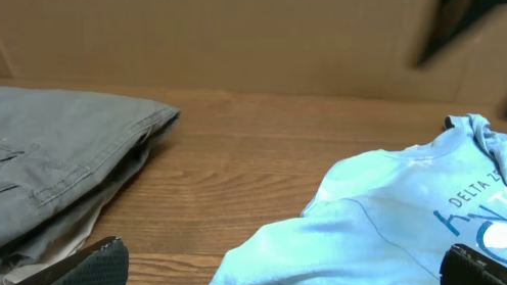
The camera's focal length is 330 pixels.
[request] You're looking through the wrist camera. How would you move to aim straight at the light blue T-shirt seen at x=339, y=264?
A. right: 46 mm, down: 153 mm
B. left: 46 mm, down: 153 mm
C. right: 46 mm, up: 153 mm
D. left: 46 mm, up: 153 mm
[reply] A
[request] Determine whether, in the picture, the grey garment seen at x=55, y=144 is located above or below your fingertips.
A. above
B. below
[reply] A
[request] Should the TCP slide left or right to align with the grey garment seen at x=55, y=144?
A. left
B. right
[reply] A
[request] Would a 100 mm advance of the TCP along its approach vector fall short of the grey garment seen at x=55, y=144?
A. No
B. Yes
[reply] B
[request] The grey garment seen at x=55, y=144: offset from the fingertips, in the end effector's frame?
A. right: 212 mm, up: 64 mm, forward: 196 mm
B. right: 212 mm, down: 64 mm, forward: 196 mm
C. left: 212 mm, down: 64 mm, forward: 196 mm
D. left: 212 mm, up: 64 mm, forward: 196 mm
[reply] C
